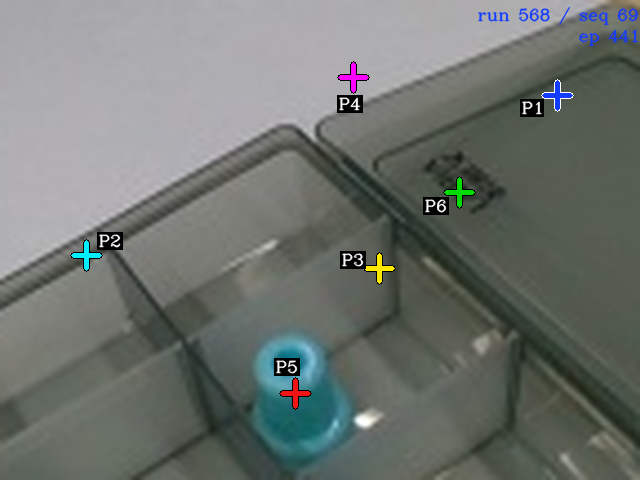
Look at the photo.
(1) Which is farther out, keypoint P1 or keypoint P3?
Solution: keypoint P1
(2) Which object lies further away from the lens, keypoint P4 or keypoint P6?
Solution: keypoint P4
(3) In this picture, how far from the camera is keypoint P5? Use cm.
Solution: about 23 centimetres
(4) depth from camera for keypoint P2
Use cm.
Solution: about 26 centimetres
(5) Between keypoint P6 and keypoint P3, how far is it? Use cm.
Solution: about 4 centimetres
